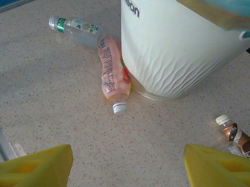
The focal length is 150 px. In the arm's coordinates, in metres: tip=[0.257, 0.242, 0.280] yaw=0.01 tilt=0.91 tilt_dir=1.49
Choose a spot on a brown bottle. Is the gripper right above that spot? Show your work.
Brown bottle: pixel (234, 134)
Going straight down, the gripper lands at: (115, 163)
Gap right in the image ≈ 0.270 m
Gap up in the image ≈ 0.055 m
Image right, in the arm's axes = (cos(yaw), sin(yaw)) = (cos(0.01), sin(0.01)) = (1.000, 0.010)
Image up, in the arm's axes = (-sin(yaw), cos(yaw)) = (-0.010, 1.000)
Move = gap right × image right + gap up × image up = 0.270 × (1.000, 0.010) + 0.055 × (-0.010, 1.000) = (0.269, 0.058) m
Goal = tip + move = (0.257, 0.242) + (0.269, 0.058) = (0.526, 0.300) m
Distance to move = √(0.269² + 0.058²) = 0.275 m
Lined up (within 0.02 m)? 0.275 ≥ 0.02, so no
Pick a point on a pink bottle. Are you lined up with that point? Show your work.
Pink bottle: pixel (112, 72)
Going straight down, the gripper lands at: (115, 163)
Gap right in the image ≈ -0.011 m
Gap up in the image ≈ 0.191 m
Image right, in the arm's axes = (cos(yaw), sin(yaw)) = (cos(0.01), sin(0.01)) = (1.000, 0.010)
Image up, in the arm's axes = (-sin(yaw), cos(yaw)) = (-0.010, 1.000)
Move = gap right × image right + gap up × image up = -0.011 × (1.000, 0.010) + 0.191 × (-0.010, 1.000) = (-0.013, 0.191) m
Goal = tip + move = (0.257, 0.242) + (-0.013, 0.191) = (0.244, 0.433) m
Distance to move = √((-0.013)² + 0.191²) = 0.191 m
Lined up (within 0.02 m)? 0.191 ≥ 0.02, so no
